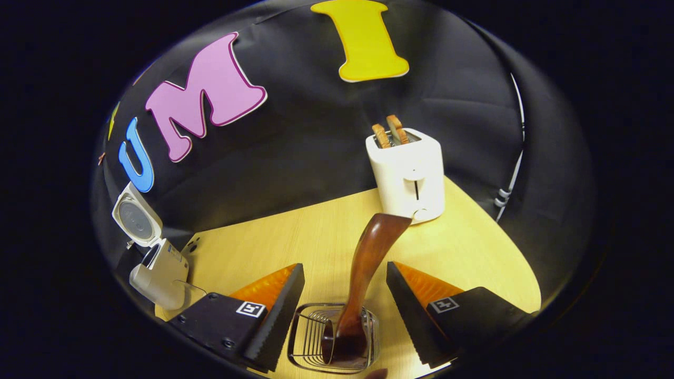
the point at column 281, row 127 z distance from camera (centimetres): 33.5
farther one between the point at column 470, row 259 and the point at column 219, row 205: point at column 219, row 205
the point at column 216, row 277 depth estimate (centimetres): 32.8
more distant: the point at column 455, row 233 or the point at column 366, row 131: point at column 366, row 131
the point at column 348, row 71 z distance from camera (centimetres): 26.5
